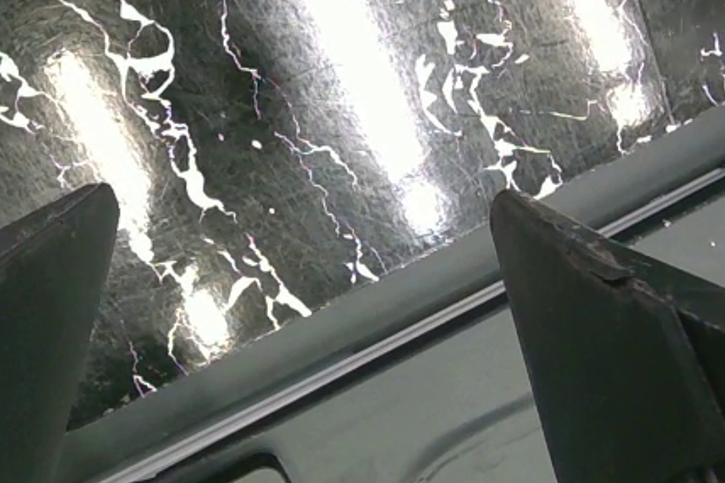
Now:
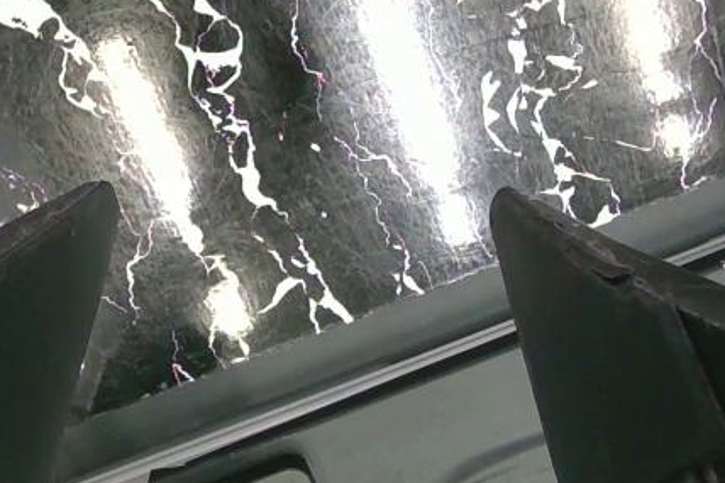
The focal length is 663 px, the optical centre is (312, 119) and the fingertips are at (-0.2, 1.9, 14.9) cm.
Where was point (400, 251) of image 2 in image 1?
[351, 240]
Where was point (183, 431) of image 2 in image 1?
[151, 443]
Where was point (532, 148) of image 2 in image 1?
[471, 126]
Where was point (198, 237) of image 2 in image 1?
[146, 245]
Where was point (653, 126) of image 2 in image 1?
[585, 95]
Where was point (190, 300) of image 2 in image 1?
[145, 310]
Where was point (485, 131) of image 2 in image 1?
[424, 113]
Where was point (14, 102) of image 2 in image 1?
out of view
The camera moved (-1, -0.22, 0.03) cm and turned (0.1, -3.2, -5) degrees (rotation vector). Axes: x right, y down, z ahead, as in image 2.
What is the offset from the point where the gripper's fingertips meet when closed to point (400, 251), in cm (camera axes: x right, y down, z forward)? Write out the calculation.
Match in image 1: (351, 240)
Lens distortion: small
With the camera's turn undone = (351, 240) rotated by (-0.1, 3.2, 5) degrees = (377, 246)
Shift in x = 377 - 400 = -23 px
Pixels from centre = 377 - 312 = 65 px
Depth = (focal length * move right - pixels from centre * move ahead) / shift = (663 * (-1) - 65 * 0.03) / (-23) = (-663 - 1.95) / (-23) = -664.95 / (-23) = 28.9 cm
Right of the camera = (x - centre x) * depth / focal length = (400 - 312) * 28.9 / 663 = 3.8 cm
Down from the camera = (y - centre y) * depth / focal length = (251 - 119) * 28.9 / 663 = 5.8 cm
From the fingertips = (right, down, depth) - fingertips = (3.8, 5.8, 28.9) - (-0.2, 1.9, 14.9) = (4.0, 3.9, 14.0) cm
Would closing now pinch that exact spot? no
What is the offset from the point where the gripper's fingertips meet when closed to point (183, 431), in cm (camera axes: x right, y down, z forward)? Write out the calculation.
Match in image 1: (151, 443)
Lens distortion: small
With the camera's turn undone = (151, 443) rotated by (-0.1, 3.2, 5) degrees = (162, 427)
Shift in x = 162 - 183 = -21 px
Pixels from centre = 162 - 312 = -150 px
Depth = (focal length * move right - pixels from centre * move ahead) / shift = (663 * (-1) - (-150) * 0.03) / (-21) = (-663 - (-4.5)) / (-21) = -658.5 / (-21) = 31.4 cm
Right of the camera ~ -6.1 cm
Down from the camera ~ 14.9 cm
From the fingertips = (right, down, depth) - fingertips = (-6.1, 14.9, 31.4) - (-0.2, 1.9, 14.9) = (-5.9, 13.0, 16.5) cm
Would closing now pinch that exact spot? no
